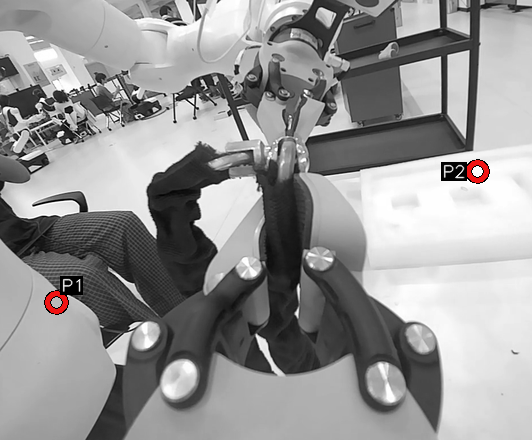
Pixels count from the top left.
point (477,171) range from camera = 399 mm
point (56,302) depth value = 357 mm
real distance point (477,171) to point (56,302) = 627 mm
